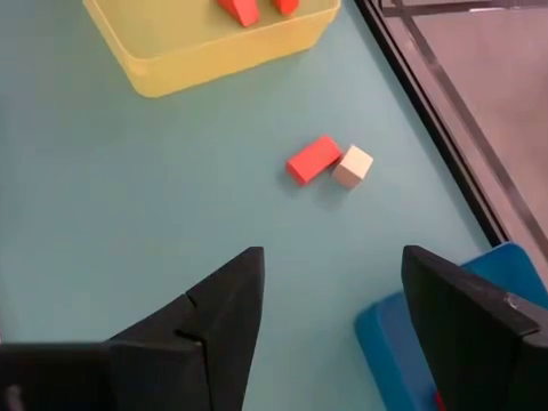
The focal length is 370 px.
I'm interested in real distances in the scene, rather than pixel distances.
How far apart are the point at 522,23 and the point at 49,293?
2.820 metres

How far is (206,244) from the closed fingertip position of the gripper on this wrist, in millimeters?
263

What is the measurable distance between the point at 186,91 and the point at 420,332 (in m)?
0.382

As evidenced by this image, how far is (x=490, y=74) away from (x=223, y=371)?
7.579 feet

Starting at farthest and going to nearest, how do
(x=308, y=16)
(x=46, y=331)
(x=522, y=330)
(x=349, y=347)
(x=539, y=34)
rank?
(x=539, y=34)
(x=308, y=16)
(x=349, y=347)
(x=46, y=331)
(x=522, y=330)

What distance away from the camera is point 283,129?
424mm

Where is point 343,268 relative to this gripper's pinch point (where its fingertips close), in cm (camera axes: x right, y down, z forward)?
(5.0, 4.6, 26.8)

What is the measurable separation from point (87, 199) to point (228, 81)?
7.78 inches

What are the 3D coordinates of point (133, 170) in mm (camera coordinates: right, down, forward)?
(-134, -33, 369)

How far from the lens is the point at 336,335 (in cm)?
34.9

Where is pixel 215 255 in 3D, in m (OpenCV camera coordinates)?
(-0.054, 0.046, 0.355)

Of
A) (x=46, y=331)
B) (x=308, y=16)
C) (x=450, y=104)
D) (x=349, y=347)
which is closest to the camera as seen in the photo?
(x=46, y=331)

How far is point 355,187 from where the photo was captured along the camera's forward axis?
1.362 ft

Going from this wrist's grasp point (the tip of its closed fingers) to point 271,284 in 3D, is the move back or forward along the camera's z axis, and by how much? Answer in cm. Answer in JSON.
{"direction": "forward", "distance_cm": 24.7}

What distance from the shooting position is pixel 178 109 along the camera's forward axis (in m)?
0.405

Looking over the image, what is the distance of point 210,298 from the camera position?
0.244ft

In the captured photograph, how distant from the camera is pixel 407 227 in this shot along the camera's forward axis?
41.0cm

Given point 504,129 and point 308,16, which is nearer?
point 308,16

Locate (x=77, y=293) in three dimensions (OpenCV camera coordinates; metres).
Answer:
(-0.161, 0.073, 0.320)

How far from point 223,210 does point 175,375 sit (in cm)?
32.5

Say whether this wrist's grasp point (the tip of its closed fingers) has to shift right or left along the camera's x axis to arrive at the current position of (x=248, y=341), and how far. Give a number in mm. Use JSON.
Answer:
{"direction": "left", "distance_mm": 26}

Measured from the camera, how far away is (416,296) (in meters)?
0.094

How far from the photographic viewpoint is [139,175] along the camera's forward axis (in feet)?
1.210

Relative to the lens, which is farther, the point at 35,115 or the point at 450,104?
the point at 450,104

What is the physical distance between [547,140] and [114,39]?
215.6 cm

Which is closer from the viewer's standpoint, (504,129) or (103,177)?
(103,177)

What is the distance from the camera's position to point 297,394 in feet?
1.060
